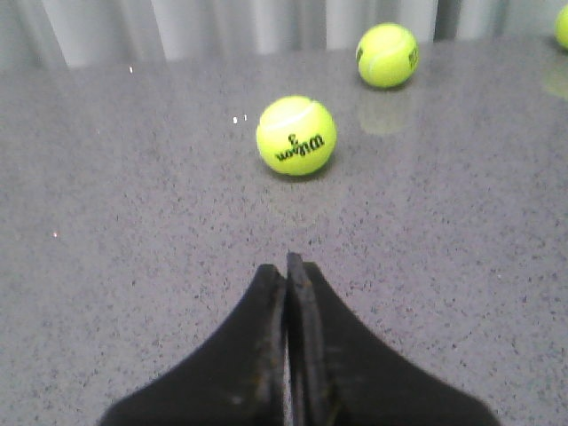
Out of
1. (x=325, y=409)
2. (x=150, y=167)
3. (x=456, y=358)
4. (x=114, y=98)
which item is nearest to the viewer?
(x=325, y=409)

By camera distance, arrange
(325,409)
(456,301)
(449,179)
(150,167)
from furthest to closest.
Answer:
(150,167) > (449,179) > (456,301) > (325,409)

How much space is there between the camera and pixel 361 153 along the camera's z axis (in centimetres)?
40.0

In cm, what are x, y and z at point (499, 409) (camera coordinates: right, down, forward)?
(10.8, 10.9, 22.1)

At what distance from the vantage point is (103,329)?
0.917ft

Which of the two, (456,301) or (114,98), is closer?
(456,301)

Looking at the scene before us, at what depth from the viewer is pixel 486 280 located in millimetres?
281

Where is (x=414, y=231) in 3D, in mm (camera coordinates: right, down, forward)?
(95, 28, 319)

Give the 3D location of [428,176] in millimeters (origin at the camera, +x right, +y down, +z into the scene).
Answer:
(120, -14, 365)

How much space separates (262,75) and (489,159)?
0.294 metres

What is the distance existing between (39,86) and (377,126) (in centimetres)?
45.7

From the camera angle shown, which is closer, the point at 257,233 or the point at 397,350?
the point at 397,350

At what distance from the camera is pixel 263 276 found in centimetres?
11.1

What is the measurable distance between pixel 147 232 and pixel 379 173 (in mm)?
198

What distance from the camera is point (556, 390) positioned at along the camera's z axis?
225 millimetres

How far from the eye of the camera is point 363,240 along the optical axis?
31.6 cm

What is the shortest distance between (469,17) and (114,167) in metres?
0.485

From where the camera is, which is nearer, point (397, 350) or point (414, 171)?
point (397, 350)

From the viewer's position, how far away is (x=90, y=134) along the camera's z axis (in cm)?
47.5

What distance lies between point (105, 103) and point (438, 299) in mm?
441

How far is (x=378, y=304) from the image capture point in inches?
10.79

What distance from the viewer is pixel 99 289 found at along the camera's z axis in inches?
12.00

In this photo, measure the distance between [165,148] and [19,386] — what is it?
243 millimetres
